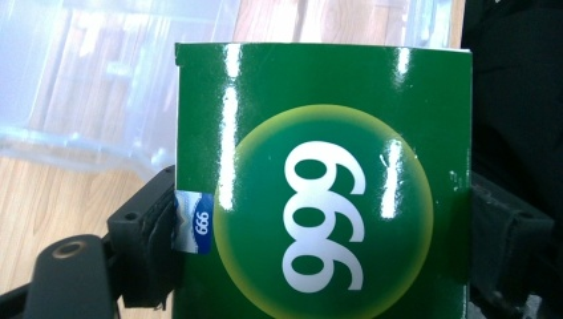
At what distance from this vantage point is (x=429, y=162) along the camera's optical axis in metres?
0.07

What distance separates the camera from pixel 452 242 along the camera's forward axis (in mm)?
72

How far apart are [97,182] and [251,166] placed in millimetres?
310

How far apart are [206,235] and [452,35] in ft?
1.04

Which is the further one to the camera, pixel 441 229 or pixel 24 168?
pixel 24 168

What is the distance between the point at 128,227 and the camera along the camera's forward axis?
0.206ft

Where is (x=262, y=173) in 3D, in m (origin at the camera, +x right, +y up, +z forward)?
(-0.005, -0.003, 0.072)

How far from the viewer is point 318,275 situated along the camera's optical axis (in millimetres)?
72

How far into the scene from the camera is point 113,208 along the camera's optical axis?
0.31 m

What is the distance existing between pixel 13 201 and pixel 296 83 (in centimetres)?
40.1

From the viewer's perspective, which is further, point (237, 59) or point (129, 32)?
point (129, 32)

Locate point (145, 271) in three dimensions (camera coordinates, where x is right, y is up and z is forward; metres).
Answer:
(-0.031, -0.026, 0.066)

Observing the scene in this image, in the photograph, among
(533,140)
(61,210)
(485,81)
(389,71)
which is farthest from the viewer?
(61,210)

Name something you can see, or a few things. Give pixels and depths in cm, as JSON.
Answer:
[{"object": "glossy green cardboard box", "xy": [323, 180], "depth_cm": 7.1}]

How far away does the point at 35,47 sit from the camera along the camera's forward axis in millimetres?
344

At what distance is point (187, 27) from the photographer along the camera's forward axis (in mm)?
322

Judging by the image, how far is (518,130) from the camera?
27.4 cm

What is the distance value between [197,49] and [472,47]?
0.34 meters
